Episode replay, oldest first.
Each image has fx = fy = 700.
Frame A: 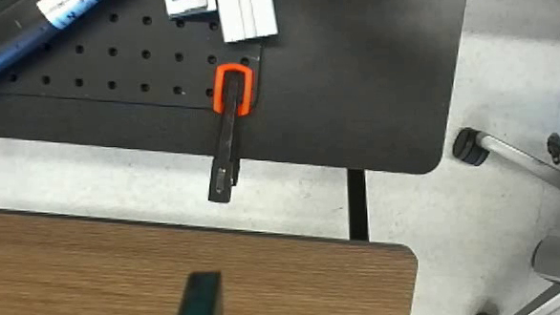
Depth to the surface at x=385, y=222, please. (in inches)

53.2

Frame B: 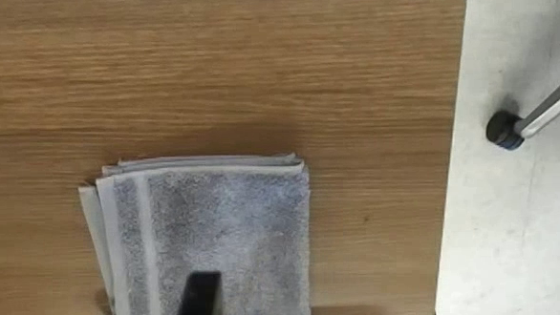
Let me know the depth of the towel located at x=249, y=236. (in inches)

22.2

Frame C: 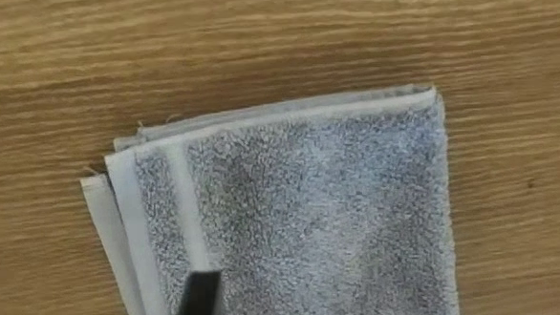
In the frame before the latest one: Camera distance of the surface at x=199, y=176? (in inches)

21.6

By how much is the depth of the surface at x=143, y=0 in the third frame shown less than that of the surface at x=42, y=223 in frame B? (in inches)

9.1

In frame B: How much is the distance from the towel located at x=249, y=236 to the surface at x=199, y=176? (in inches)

2.5

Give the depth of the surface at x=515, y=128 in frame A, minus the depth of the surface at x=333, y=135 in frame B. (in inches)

29.9

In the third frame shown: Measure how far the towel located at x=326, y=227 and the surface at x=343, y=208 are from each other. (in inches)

0.5

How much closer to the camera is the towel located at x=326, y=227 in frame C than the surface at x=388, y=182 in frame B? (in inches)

8.8

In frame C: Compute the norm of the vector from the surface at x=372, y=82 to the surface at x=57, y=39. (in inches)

6.1

